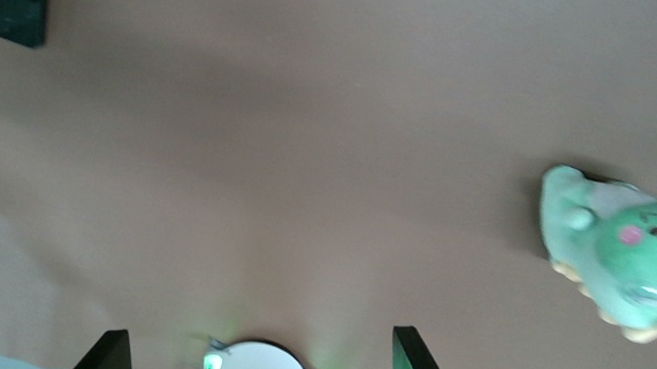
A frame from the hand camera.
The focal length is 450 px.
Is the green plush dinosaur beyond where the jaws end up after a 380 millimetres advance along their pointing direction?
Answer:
nope
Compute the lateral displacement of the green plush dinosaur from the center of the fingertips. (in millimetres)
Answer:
right 308 millimetres
